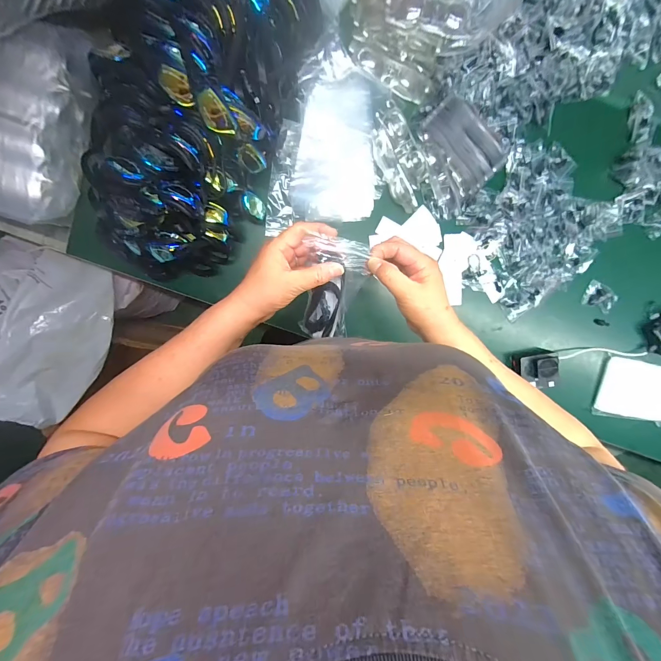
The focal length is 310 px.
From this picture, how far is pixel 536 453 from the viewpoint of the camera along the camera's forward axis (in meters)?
0.177

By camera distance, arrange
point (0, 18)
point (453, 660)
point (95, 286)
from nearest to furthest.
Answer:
1. point (453, 660)
2. point (0, 18)
3. point (95, 286)

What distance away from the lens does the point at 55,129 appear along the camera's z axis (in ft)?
1.753

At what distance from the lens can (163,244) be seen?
523mm

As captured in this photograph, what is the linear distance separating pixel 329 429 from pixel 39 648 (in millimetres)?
139

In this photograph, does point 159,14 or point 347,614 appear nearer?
point 347,614

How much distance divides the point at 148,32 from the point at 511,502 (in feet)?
2.262

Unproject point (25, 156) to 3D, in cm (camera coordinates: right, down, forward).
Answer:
(-50.3, -28.8, 51.5)

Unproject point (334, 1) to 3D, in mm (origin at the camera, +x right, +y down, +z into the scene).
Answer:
(7, -570, 539)

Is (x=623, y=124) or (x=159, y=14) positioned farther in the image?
(x=623, y=124)

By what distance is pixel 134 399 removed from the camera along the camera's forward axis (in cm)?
31.6

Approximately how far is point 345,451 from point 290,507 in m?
0.042

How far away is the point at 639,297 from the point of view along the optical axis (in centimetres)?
63.5

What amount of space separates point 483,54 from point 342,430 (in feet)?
2.270

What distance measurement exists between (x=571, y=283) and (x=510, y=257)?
13.9 centimetres

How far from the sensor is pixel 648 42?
22.26 inches

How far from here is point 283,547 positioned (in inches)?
5.10

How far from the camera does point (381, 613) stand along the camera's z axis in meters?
0.112

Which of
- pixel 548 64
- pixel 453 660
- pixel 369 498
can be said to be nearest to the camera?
pixel 453 660

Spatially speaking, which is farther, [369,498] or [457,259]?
[457,259]

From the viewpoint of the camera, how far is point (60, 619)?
4.58 inches

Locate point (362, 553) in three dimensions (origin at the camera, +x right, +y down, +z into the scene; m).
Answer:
(0.013, 0.092, 0.128)

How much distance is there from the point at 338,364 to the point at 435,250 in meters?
0.473
